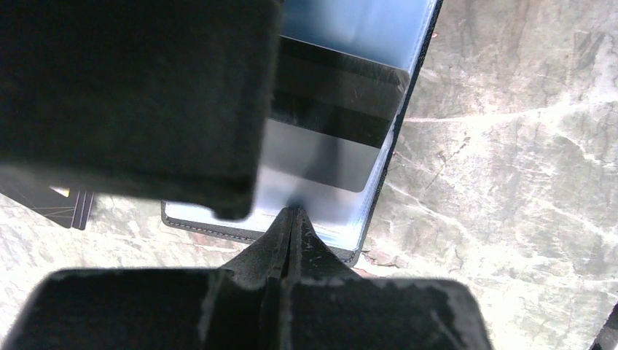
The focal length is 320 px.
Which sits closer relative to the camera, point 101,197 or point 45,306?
point 45,306

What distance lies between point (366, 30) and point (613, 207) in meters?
0.129

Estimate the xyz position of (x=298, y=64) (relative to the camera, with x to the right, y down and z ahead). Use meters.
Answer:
(-0.003, -0.040, 0.112)

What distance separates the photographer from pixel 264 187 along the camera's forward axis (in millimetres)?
142

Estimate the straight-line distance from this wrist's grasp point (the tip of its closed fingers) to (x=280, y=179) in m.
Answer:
0.021

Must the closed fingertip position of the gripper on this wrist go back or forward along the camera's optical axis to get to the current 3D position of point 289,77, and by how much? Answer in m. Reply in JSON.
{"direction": "back", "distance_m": 0.034}

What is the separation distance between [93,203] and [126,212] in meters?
0.020

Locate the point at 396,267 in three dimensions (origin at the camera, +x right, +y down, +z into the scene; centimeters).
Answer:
(4.6, 4.7, 16.3)

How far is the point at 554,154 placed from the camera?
0.127 meters

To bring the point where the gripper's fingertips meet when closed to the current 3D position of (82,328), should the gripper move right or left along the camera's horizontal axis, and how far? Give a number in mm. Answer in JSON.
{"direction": "left", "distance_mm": 16}

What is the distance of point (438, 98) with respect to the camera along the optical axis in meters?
0.125

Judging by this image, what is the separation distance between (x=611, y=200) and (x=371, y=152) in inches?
4.14

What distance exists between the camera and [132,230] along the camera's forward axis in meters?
0.182

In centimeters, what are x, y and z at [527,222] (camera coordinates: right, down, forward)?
(10.0, 2.1, 14.2)

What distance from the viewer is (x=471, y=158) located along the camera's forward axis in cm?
13.3

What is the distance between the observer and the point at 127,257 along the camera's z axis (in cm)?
19.2

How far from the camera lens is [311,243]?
0.098m

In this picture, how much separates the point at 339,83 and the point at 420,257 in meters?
0.098

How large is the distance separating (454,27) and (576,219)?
0.101 m

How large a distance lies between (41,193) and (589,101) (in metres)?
0.259

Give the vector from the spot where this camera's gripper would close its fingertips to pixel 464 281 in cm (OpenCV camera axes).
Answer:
(8.6, 3.6, 1.1)

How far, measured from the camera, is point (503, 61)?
0.116 metres

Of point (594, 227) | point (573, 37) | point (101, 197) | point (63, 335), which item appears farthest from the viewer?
point (101, 197)

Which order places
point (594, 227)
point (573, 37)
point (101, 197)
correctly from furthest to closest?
point (101, 197)
point (594, 227)
point (573, 37)

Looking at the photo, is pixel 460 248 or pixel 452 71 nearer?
pixel 452 71

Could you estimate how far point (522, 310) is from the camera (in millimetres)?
163

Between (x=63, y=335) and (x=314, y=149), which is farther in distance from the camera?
(x=314, y=149)
